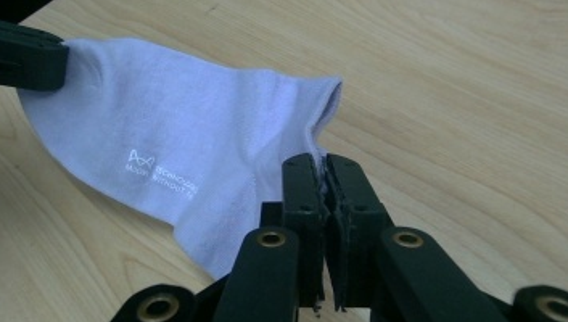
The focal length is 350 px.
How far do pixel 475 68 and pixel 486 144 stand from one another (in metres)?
0.05

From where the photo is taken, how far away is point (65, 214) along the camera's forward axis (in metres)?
0.20

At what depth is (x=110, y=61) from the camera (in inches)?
6.82

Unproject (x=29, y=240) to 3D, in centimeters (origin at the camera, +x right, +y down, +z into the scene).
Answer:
(-14.2, 4.5, 19.6)

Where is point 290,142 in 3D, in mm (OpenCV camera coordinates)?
(2, -6, 119)

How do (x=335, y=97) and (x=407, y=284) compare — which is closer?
(x=407, y=284)

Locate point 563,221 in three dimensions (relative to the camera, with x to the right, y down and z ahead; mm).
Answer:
(121, 26, 148)

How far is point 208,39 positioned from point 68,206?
14.8 cm

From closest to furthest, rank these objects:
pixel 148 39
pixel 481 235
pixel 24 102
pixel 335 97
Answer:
pixel 335 97 < pixel 481 235 < pixel 24 102 < pixel 148 39

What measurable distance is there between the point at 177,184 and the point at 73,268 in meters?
0.08

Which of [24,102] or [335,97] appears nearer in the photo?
[335,97]

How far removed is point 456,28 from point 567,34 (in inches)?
2.36

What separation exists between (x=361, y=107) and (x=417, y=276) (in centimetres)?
15.3

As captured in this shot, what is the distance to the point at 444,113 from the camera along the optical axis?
18.8 centimetres

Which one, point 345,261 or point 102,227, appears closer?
point 345,261

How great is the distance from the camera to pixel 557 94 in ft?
0.59

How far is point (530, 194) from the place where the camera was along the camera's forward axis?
15.7 centimetres

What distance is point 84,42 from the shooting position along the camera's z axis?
0.572ft

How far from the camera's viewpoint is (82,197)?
0.672ft

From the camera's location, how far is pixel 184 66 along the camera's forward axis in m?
0.17

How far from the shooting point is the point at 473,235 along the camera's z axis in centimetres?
15.2

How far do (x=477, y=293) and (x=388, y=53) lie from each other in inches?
7.52

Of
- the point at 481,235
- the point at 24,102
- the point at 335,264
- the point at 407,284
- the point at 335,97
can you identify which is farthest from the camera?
the point at 24,102
